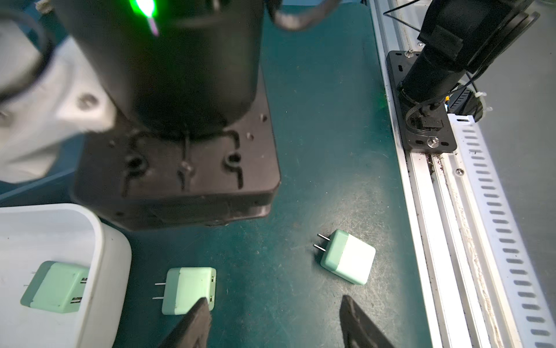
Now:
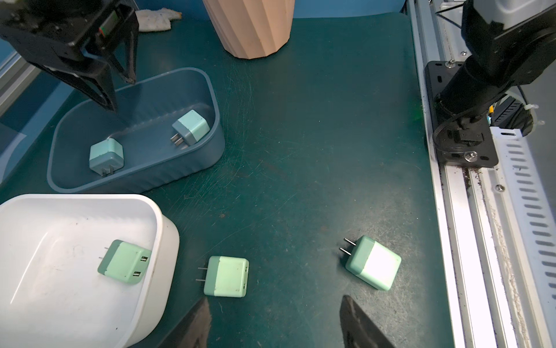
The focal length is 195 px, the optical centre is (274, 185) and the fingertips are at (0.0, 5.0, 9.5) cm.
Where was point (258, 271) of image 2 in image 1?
[227, 278]
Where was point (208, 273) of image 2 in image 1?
[167, 289]
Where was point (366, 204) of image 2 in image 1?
[338, 196]
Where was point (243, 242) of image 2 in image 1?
[208, 248]
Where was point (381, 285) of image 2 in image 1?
[357, 279]
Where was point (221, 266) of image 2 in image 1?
[182, 279]
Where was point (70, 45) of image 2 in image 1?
out of view
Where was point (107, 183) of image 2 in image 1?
[28, 192]
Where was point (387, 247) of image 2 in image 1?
[361, 239]
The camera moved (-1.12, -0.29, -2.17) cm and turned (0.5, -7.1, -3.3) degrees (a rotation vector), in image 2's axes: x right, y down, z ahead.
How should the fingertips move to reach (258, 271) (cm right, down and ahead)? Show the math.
In image 1: (227, 278)
Lens distortion: small
With the camera's turn undone = (227, 278) rotated by (-0.5, 7.1, 3.3) degrees = (247, 276)
Parallax in x = 247 - 258 = -11 px
Pixels from centre = 247 - 274 = -27 px
Depth = (focal length * move right - pixels from centre * move ahead) / parallax = (195 * (-1.12) - (-27) * (-2.17)) / (-11) = (-218.4 - 58.59) / (-11) = -276.99 / (-11) = 25.2 cm
Right of the camera ~ -2.1 cm
Down from the camera ~ 10.3 cm
From the fingertips = (right, down, depth) - fingertips = (-2.1, 10.3, 25.2) - (0.0, 5.0, 9.5) = (-2.1, 5.3, 15.7) cm
Would closing now pinch that exact spot? no
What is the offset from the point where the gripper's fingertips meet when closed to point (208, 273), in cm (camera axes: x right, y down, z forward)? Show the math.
In image 1: (167, 289)
Lens distortion: small
With the camera's turn undone = (167, 289) rotated by (-0.5, 7.1, 3.3) degrees = (191, 280)
Parallax in x = 191 - 208 = -17 px
Pixels from centre = 191 - 274 = -83 px
Depth = (focal length * move right - pixels from centre * move ahead) / parallax = (195 * (-1.12) - (-83) * (-2.17)) / (-17) = (-218.4 - 180.11) / (-17) = -398.51 / (-17) = 23.4 cm
Right of the camera ~ -7.9 cm
Down from the camera ~ 9.8 cm
From the fingertips = (right, down, depth) - fingertips = (-7.9, 9.8, 23.4) - (0.0, 5.0, 9.5) = (-7.9, 4.8, 13.9) cm
Would closing now pinch that exact spot? no
